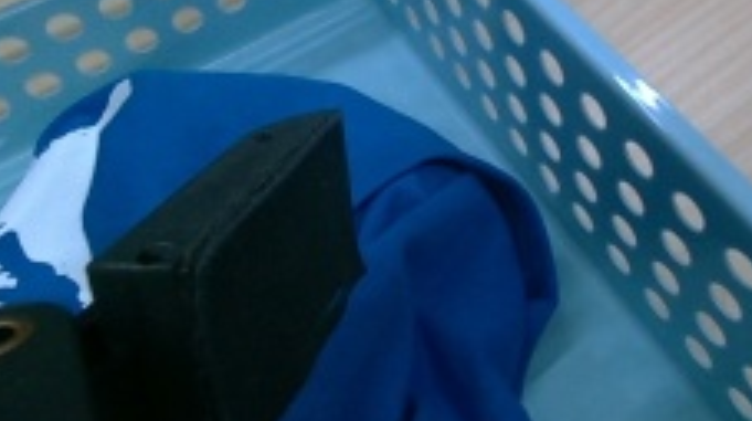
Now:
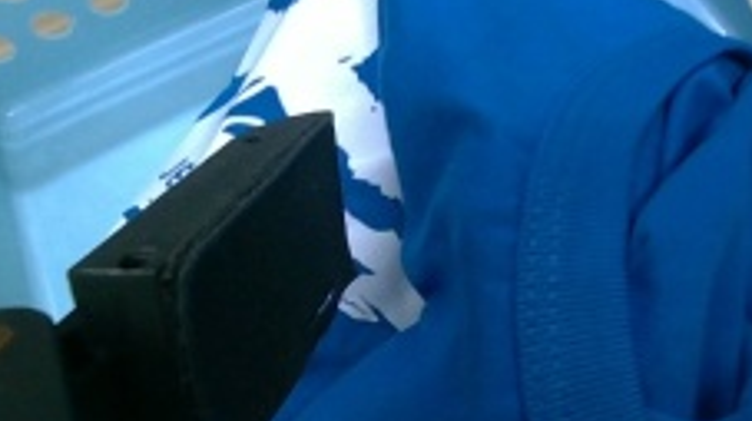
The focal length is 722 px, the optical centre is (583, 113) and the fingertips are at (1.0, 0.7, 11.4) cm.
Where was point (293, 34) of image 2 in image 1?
[38, 181]
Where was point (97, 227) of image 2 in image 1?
out of view
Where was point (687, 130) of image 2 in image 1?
[375, 233]
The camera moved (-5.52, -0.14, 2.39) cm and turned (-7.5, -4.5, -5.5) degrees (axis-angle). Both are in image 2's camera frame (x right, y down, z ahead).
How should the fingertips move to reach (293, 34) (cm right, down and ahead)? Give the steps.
In image 1: (38, 181)
Lens distortion: small
Without the rotation = (38, 181) rotated by (7.5, 4.5, 5.5) degrees = (122, 38)
Disparity in x = 122 − 293 = -171 px
Pixels from centre = 122 − 583 = -461 px
Depth = (focal length × move right − pixels from centre × move ahead) / disparity = (722 × (-5.52) − (-461) × 2.39) / (-171) = (-3985.44 − (-1101.79)) / (-171) = -2883.65 / (-171) = 16.9 cm
Right of the camera = (x − centre x) × depth / focal length = (293 − 583) × 16.9 / 722 = -6.8 cm
Down from the camera = (y − centre y) × depth / focal length = (34 − 113) × 16.9 / 722 = -1.8 cm
From the fingertips = (right, down, depth) − fingertips = (-6.8, -1.8, 16.9) − (1.0, 0.7, 11.4) = (-7.8, -2.5, 5.5) cm
Between the fingers? no
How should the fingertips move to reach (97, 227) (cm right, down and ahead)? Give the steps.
In image 1: out of view, so can't triangulate
Estimated depth ≈ 18.4 cm
Right of the camera = (x − centre x) × depth / focal length = (97 − 583) × 18.4 / 722 = -12.4 cm
Down from the camera = (y − centre y) × depth / focal length = (227 − 113) × 18.4 / 722 = 2.9 cm
From the fingertips = (right, down, depth) − fingertips = (-12.4, 2.9, 18.4) − (1.0, 0.7, 11.4) = (-13.4, 2.2, 7.0) cm
Between the fingers? no
